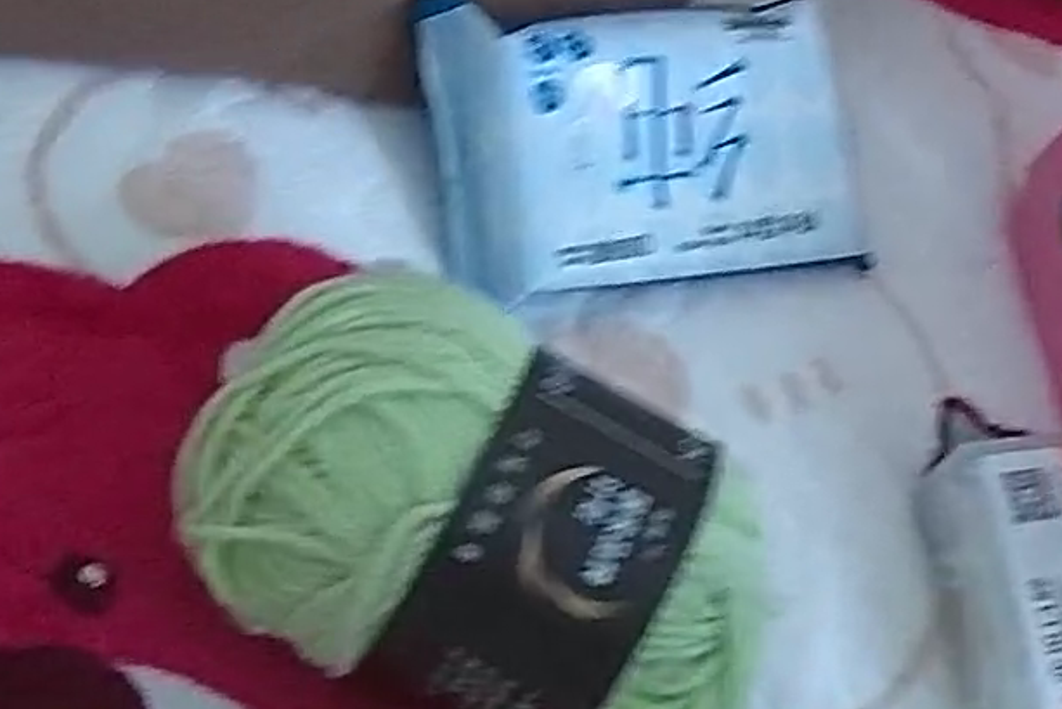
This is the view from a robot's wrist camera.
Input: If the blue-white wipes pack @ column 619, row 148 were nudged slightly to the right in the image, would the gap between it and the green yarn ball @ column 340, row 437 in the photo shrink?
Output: no
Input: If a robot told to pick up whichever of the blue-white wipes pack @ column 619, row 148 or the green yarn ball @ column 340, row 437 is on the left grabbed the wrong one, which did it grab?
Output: the blue-white wipes pack
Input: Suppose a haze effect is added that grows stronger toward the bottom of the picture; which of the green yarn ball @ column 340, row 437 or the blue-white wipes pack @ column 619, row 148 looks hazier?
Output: the green yarn ball
